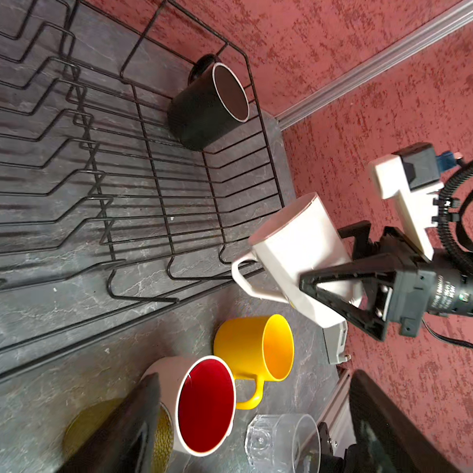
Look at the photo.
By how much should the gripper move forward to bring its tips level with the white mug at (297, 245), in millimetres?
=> 141 mm
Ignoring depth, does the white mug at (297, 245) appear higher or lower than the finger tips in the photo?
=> higher
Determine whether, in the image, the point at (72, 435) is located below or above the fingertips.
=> below
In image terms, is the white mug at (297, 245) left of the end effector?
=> no
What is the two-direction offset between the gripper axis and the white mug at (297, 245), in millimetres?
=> right: 40 mm, down: 24 mm
